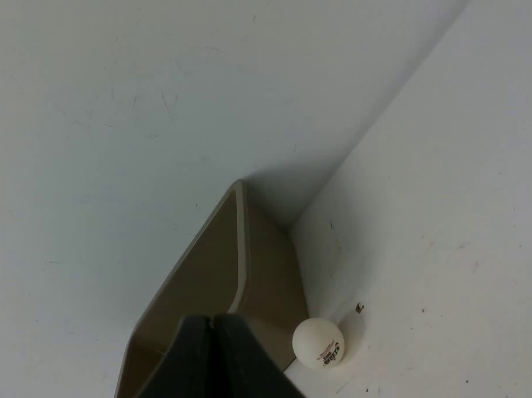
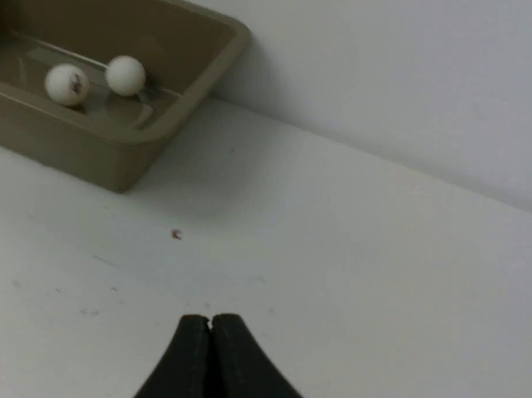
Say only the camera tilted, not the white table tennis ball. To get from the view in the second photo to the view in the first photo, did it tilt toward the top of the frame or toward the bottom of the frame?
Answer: Toward the top of the frame.
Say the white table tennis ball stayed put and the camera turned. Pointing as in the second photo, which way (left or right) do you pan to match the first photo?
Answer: Left.
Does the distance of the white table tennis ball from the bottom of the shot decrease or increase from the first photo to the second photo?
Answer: Increase.
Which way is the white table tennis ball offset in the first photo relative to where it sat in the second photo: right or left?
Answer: Right.
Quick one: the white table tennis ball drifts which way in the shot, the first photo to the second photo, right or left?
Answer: Left.
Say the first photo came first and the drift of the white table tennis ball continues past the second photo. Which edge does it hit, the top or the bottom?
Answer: The top.
